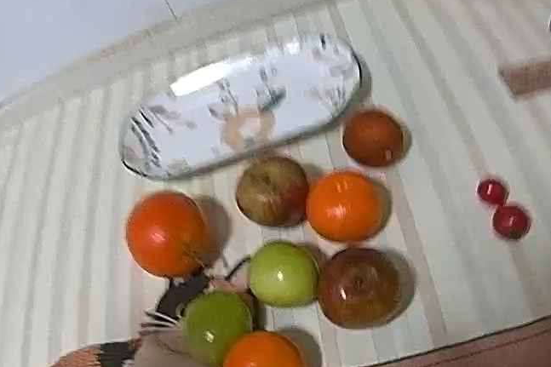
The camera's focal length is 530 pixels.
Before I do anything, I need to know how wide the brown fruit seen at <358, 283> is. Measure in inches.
about 2.4in
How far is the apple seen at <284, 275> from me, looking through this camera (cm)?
about 40.3cm
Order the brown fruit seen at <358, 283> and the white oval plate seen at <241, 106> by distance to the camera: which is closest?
the brown fruit
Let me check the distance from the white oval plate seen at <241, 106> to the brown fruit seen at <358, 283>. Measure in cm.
about 28.7cm
